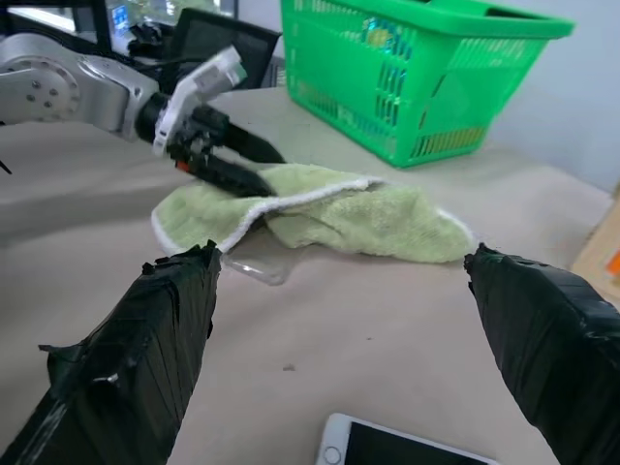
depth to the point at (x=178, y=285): 7.4 cm
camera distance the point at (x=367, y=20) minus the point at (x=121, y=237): 12.0 cm
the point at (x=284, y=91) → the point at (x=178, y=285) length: 71.6 cm
